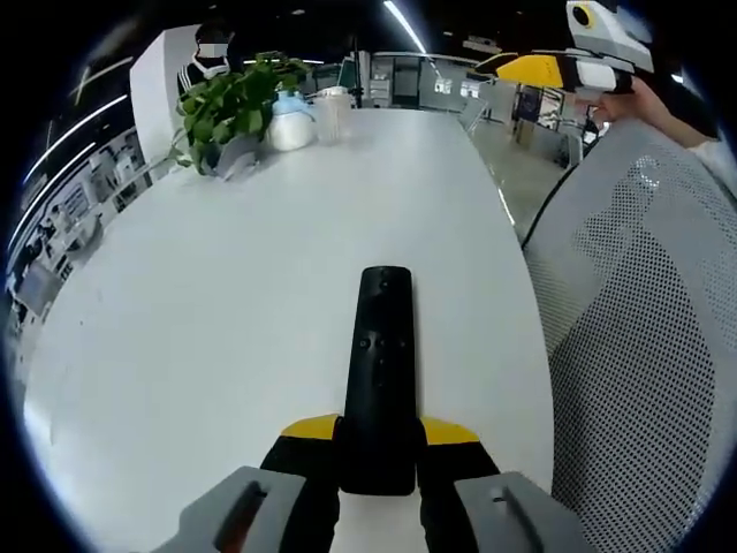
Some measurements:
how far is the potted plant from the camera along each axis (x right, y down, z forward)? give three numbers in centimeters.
(-34.5, -37.1, 34.2)
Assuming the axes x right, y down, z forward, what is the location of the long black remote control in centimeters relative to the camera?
(-0.2, 6.3, 10.2)
